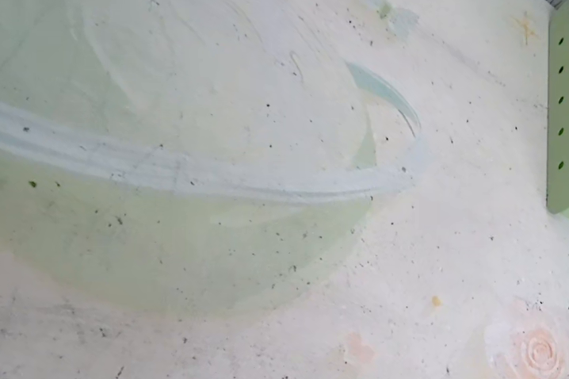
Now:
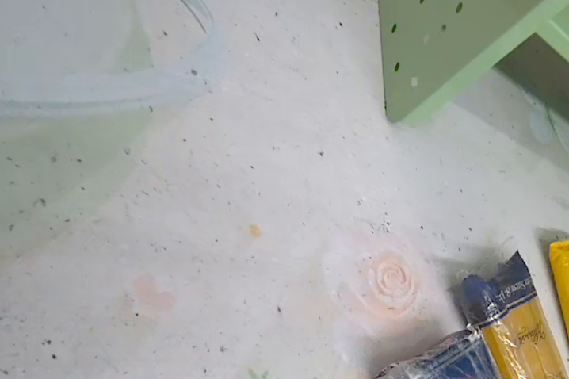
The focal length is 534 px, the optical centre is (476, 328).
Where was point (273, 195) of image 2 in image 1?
[452, 272]
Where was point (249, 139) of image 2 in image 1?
[439, 224]
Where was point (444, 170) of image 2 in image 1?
out of view
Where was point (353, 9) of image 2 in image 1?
[527, 115]
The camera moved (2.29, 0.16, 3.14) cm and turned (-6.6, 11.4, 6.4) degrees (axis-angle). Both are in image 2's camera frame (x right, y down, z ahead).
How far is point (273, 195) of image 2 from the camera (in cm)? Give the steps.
Match in image 1: (452, 272)
Lens distortion: small, but non-square pixels can throw off triangulation
Depth ≈ 27.9 cm
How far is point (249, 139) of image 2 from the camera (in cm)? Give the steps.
Match in image 1: (439, 224)
Lens distortion: small, but non-square pixels can throw off triangulation
Depth ≈ 27.7 cm
